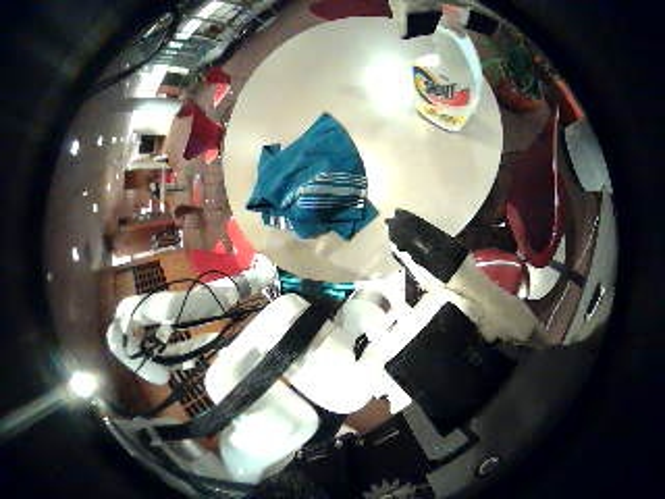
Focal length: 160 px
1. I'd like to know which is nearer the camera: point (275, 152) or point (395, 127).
Point (395, 127).
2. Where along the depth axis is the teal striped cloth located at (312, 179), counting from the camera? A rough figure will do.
260 millimeters.
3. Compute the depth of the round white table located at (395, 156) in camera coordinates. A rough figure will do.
277 millimeters.
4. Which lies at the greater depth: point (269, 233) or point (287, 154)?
Point (269, 233).
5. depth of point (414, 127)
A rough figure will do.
243 millimeters.
